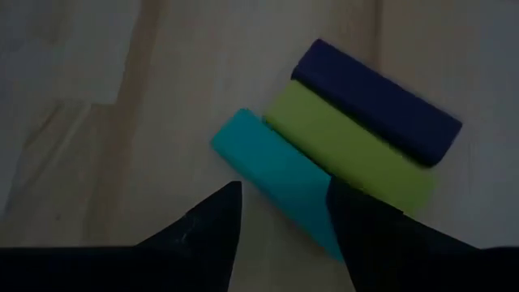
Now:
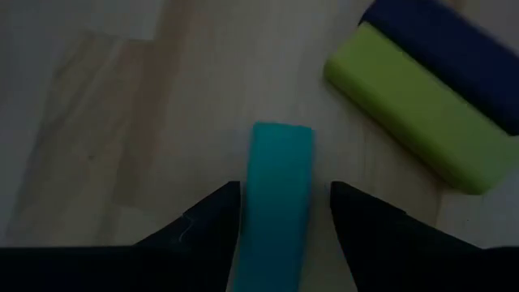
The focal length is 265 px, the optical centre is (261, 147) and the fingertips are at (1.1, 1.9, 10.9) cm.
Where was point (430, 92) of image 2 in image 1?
[352, 136]
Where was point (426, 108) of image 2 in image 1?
[351, 149]
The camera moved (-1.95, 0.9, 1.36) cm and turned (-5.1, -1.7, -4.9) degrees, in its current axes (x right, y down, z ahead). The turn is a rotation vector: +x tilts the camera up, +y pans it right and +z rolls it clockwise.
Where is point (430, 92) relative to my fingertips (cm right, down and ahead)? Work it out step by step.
In image 1: (352, 136)
Lens distortion: small
With the camera's turn undone = (352, 136) rotated by (5.1, 1.7, 4.9) degrees = (363, 120)
Shift in x = 363 - 430 = -67 px
Pixels from centre = 363 - 261 = 102 px
Depth = (focal length · move right - pixels from centre · move ahead) / shift = (265 · (-1.95) - 102 · 1.36) / (-67) = (-516.75 - 138.72) / (-67) = -655.47 / (-67) = 9.8 cm
Right of the camera = (x - centre x) · depth / focal length = (430 - 261) · 9.8 / 265 = 6.2 cm
Down from the camera = (y - centre y) · depth / focal length = (92 - 147) · 9.8 / 265 = -2.0 cm
Offset = (right, down, depth) - fingertips = (6.2, -2.0, 9.8) - (1.1, 1.9, 10.9) = (5.1, -3.9, -1.1) cm
Between the fingers? no
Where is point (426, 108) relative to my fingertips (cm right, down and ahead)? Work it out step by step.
In image 1: (351, 149)
Lens distortion: small
With the camera's turn undone = (351, 149) rotated by (5.1, 1.7, 4.9) degrees = (361, 133)
Shift in x = 361 - 426 = -65 px
Pixels from centre = 361 - 261 = 100 px
Depth = (focal length · move right - pixels from centre · move ahead) / shift = (265 · (-1.95) - 100 · 1.36) / (-65) = (-516.75 - 136) / (-65) = -652.75 / (-65) = 10.0 cm
Right of the camera = (x - centre x) · depth / focal length = (426 - 261) · 10.0 / 265 = 6.2 cm
Down from the camera = (y - centre y) · depth / focal length = (108 - 147) · 10.0 / 265 = -1.5 cm
Offset = (right, down, depth) - fingertips = (6.2, -1.5, 10.0) - (1.1, 1.9, 10.9) = (5.1, -3.4, -0.9) cm
Between the fingers? no
